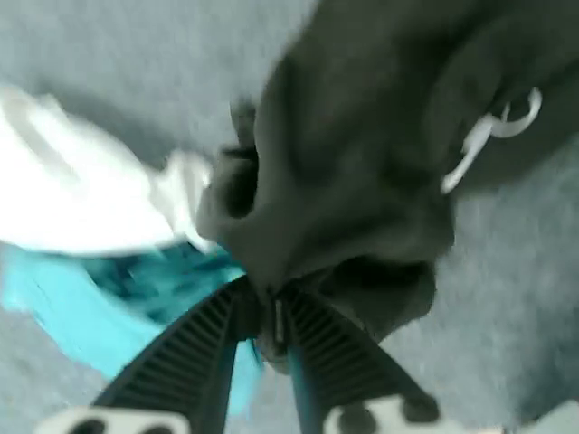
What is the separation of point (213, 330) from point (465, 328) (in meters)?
0.19

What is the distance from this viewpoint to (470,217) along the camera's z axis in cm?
24.1

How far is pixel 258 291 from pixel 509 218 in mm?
177

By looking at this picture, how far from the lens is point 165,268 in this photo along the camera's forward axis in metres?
0.27

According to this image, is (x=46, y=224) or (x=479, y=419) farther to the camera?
(x=46, y=224)

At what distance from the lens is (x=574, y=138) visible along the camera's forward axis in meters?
0.21

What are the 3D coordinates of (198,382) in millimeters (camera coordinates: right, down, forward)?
(-19, 35, 87)

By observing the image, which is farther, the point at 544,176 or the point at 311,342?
the point at 544,176

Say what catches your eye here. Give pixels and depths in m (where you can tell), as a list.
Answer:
- dark olive shirt (362, 154)
- white shirt (73, 193): 0.261 m
- turquoise shirt (82, 308): 0.257 m

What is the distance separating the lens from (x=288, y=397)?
290mm

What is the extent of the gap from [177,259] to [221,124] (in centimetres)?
9.6

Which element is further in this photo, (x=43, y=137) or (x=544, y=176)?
(x=43, y=137)

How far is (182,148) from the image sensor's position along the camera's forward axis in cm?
29.1

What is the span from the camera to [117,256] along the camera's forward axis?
271 millimetres

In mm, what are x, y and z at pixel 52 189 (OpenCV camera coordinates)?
(-152, -18, 264)

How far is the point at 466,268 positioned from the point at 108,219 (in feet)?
0.73

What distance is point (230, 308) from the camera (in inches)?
4.43

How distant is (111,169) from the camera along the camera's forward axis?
261mm
